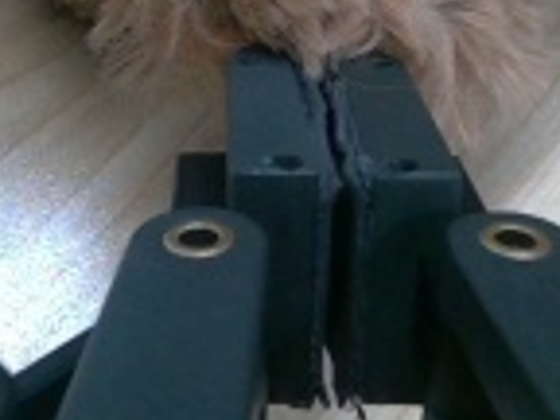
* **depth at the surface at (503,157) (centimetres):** 15.8
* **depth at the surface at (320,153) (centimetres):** 8.8
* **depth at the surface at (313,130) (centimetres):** 9.2
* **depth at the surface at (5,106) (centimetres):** 14.4
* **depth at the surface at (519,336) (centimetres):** 6.5
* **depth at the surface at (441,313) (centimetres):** 7.8
